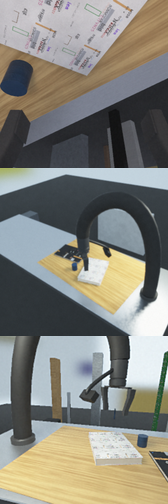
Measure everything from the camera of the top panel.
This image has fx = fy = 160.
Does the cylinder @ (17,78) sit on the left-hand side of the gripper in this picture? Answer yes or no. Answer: Yes
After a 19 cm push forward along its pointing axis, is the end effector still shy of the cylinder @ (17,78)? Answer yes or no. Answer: No
